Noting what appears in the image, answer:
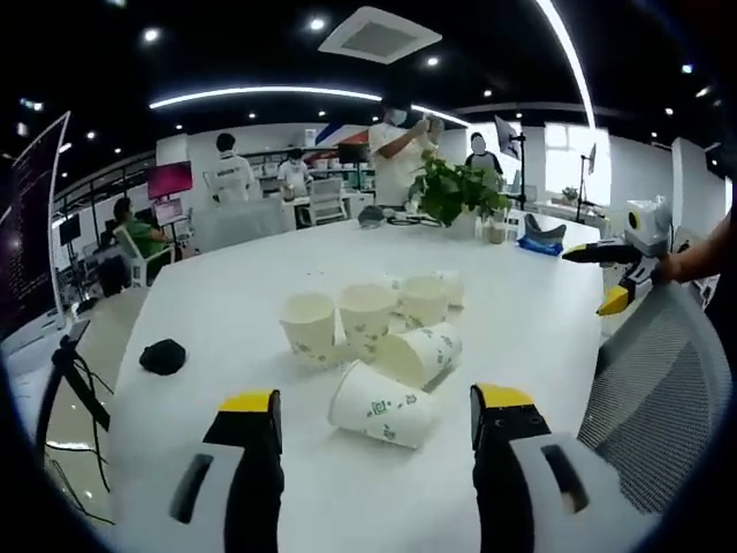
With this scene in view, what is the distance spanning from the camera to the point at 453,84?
3.337 metres

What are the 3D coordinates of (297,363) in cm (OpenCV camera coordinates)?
(-10.9, 12.3, 32.3)

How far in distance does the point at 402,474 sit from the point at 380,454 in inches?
1.22

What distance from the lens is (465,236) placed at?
2.962 ft

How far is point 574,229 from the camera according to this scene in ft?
3.563

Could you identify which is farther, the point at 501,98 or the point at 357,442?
the point at 501,98

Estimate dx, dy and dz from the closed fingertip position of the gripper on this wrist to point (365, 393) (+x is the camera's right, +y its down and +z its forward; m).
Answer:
(-0.005, 0.047, 0.065)

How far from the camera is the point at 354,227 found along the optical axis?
117.7 centimetres

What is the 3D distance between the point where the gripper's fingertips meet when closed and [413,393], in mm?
94

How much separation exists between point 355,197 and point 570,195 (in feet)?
11.551

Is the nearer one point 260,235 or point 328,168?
point 260,235

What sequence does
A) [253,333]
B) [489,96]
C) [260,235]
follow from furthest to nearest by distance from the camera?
[489,96], [260,235], [253,333]

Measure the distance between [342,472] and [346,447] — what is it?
0.099 ft

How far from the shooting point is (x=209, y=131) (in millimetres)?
3296

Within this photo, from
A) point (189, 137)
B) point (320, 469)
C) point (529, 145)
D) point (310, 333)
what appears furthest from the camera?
point (529, 145)

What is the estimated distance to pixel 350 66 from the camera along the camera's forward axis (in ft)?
8.746

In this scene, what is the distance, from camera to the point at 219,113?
10.327 ft

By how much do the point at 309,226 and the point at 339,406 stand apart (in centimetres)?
312.9

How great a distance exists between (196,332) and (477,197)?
0.914 meters

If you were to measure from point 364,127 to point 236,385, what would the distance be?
246.42 inches

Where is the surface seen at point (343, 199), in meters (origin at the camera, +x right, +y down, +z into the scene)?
(-0.413, -1.049, 3.214)

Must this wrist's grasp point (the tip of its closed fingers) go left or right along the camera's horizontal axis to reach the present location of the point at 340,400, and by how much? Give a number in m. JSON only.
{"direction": "left", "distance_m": 0.026}

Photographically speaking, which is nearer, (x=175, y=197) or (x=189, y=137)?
(x=175, y=197)

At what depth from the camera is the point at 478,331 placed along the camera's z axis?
36.6 cm

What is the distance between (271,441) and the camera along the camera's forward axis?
7.0cm

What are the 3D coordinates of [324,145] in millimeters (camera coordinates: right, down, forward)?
(-1117, -2932, 4856)

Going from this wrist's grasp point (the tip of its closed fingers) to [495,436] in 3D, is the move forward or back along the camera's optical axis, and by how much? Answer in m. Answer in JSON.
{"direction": "back", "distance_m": 0.061}
